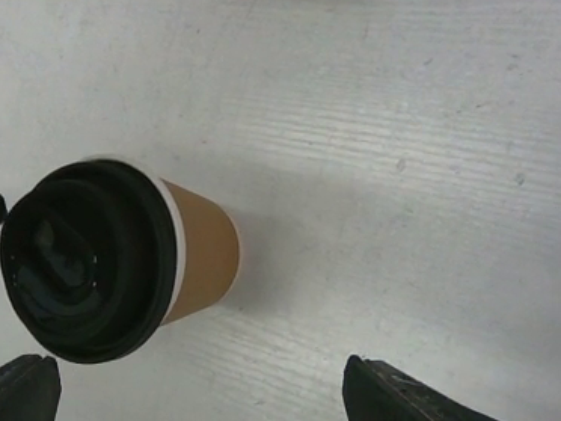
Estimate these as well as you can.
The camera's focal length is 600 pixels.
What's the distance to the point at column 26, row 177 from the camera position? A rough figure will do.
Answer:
roughly 0.40m
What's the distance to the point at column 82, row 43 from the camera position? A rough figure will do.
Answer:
roughly 0.39m
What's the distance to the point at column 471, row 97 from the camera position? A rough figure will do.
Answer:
roughly 0.30m
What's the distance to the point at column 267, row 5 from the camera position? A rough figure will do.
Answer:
roughly 0.34m
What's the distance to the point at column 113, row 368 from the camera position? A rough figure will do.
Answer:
roughly 0.36m
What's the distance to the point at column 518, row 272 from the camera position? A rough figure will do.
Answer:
roughly 0.28m
